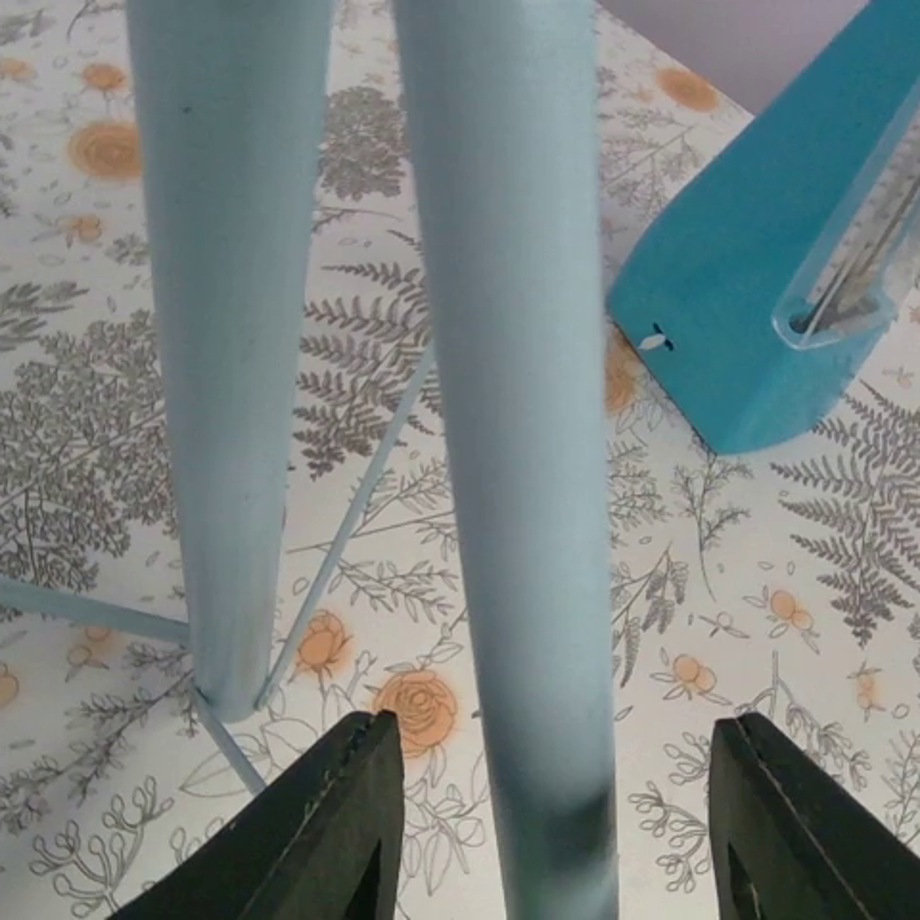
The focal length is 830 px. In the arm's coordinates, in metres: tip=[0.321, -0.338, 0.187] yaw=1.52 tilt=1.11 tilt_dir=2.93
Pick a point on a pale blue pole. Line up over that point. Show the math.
Pale blue pole: pixel (497, 66)
Going straight down, the gripper lands at: (559, 757)
Gap right in the image ≈ -0.025 m
Gap up in the image ≈ 0.022 m
Image right, in the arm's axes = (cos(yaw), sin(yaw)) = (cos(1.52), sin(1.52)) = (0.051, 0.999)
Image up, in the arm's axes = (-sin(yaw), cos(yaw)) = (-0.999, 0.051)
Move = gap right × image right + gap up × image up = -0.025 × (0.051, 0.999) + 0.022 × (-0.999, 0.051) = (-0.023, -0.024) m
Goal = tip + move = (0.321, -0.338) + (-0.023, -0.024) = (0.298, -0.362) m
Length of the move = √((-0.023)² + (-0.024)²) = 0.033 m
Already lined up (within 0.02 m)? 0.033 ≥ 0.02, so no
